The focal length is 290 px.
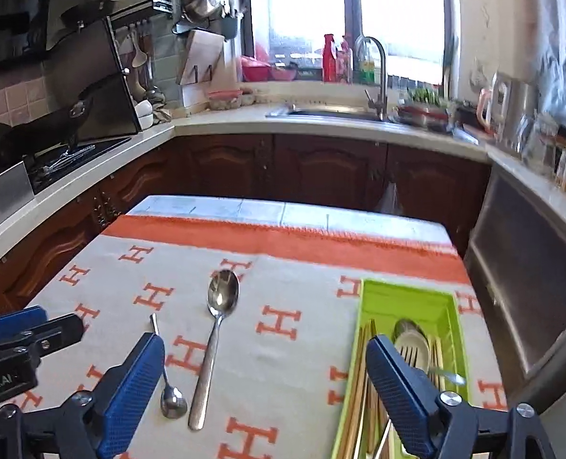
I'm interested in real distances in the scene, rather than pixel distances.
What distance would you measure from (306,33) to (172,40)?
0.714m

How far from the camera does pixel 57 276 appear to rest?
38.1 centimetres

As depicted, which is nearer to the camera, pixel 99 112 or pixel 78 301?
pixel 78 301

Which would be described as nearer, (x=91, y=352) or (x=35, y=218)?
(x=91, y=352)

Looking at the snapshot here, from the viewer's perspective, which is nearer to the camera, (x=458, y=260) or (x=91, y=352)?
(x=91, y=352)

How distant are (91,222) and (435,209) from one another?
1.049 meters

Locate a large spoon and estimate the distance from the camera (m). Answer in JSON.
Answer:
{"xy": [215, 341], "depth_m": 0.294}

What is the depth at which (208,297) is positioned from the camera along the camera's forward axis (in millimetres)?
342

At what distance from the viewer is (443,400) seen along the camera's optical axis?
6.7cm

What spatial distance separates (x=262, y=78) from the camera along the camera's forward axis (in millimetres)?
1339

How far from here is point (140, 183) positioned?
2.629ft

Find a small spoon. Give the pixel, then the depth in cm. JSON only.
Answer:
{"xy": [173, 404], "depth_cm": 22.3}

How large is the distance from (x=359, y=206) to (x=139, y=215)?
692 millimetres

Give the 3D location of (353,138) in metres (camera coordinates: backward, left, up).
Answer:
(-0.870, -0.221, 0.289)

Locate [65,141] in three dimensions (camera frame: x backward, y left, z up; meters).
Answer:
(-0.661, 0.632, 0.285)

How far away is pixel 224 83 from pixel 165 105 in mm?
334

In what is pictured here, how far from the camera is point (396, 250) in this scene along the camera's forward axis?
1.490 feet

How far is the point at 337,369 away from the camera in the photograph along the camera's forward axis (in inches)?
10.58

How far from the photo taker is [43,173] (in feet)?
1.725
